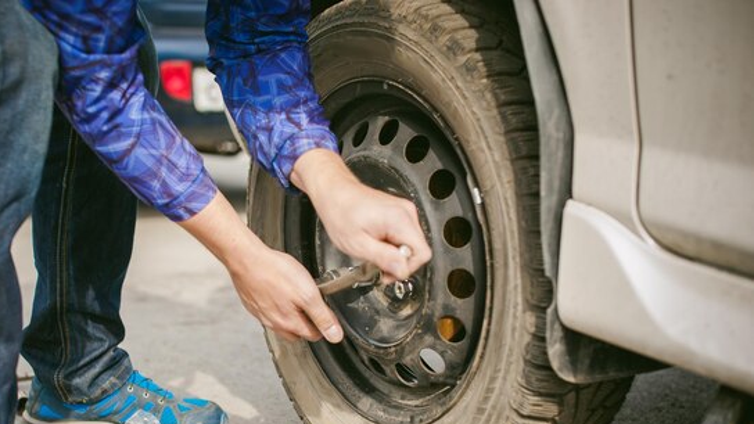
How long does the blue sneaker at x=125, y=406 measure from end to end, in meters? Answer in a sentence. In the real world, the longest dimension of the blue sneaker at x=125, y=406 is about 0.26 m.
